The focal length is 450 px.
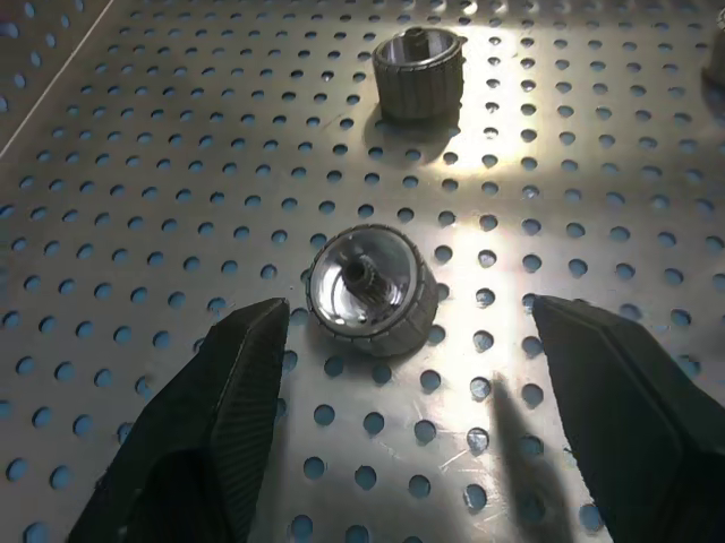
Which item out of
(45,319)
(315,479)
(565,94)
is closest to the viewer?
(315,479)

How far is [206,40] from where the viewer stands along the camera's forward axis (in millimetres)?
219

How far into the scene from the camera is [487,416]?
12.3 cm

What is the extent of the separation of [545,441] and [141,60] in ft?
0.796

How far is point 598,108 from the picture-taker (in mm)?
175

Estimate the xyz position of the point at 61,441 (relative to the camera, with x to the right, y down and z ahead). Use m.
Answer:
(-0.090, 0.049, 0.130)

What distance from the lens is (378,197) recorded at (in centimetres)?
16.4

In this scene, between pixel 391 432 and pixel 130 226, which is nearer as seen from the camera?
pixel 391 432

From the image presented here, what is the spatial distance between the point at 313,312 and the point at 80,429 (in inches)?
3.15

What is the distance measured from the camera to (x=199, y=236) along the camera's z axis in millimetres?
161

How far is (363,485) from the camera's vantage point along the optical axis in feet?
0.385

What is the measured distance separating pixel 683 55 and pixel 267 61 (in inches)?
7.15

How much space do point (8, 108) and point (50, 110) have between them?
1.6 centimetres

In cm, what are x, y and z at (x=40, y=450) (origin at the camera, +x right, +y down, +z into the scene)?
(-9.6, 5.1, 12.9)

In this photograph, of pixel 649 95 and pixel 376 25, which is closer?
pixel 649 95

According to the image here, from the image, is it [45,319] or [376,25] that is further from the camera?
[376,25]

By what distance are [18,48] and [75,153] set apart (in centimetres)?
6.3

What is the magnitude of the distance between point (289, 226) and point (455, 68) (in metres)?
0.087

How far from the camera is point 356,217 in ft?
0.525

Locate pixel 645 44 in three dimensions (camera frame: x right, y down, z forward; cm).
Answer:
(12.2, -10.2, 18.8)

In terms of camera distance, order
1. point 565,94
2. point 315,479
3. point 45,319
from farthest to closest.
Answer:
point 565,94 → point 45,319 → point 315,479

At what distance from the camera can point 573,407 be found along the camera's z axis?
8.2 cm

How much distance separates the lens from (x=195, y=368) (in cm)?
7.2
